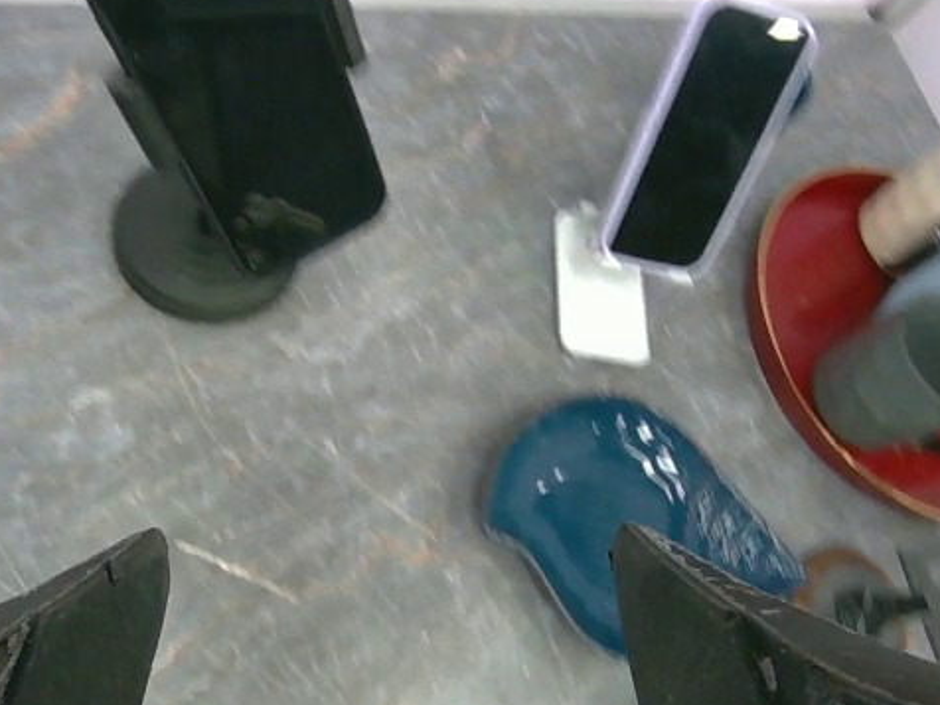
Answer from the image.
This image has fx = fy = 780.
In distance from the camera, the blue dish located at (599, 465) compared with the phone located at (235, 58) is farther.
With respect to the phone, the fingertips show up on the right side of the frame.
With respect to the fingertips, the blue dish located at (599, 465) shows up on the right side of the frame.
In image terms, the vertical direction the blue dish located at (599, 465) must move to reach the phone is up.
